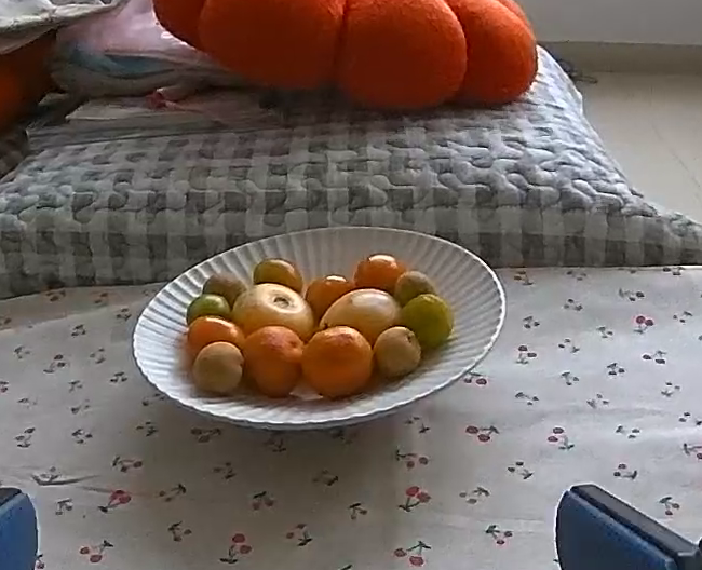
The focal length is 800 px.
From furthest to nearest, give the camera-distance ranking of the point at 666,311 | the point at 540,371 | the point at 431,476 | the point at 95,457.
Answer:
the point at 666,311 > the point at 540,371 > the point at 95,457 > the point at 431,476

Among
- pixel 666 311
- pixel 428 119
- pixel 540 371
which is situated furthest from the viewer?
pixel 428 119

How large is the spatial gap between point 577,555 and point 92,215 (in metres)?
0.533

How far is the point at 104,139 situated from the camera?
70.1 centimetres

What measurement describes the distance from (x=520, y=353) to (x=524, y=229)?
115 mm

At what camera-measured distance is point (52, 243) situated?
1.936ft

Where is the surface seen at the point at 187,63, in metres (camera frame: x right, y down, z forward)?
(-0.164, -0.226, 0.782)

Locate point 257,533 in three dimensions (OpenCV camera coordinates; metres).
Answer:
(-0.044, 0.119, 0.368)

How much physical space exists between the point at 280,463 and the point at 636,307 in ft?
0.864

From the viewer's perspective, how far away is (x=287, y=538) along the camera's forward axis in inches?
14.36

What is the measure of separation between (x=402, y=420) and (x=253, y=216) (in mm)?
221

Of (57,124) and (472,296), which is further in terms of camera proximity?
(57,124)

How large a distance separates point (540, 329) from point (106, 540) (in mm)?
293

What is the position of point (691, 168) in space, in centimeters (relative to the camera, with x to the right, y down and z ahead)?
(77.7, -26.5, 170.2)

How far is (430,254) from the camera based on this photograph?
20.39 inches

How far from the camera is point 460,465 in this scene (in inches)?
15.86

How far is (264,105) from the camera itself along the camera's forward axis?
72.1cm

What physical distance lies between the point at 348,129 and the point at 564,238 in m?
0.211

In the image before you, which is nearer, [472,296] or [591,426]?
[591,426]

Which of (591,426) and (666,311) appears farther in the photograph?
(666,311)

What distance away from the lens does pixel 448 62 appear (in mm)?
652

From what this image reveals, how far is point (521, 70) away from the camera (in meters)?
0.701

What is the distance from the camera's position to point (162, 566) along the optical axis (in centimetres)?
35.3
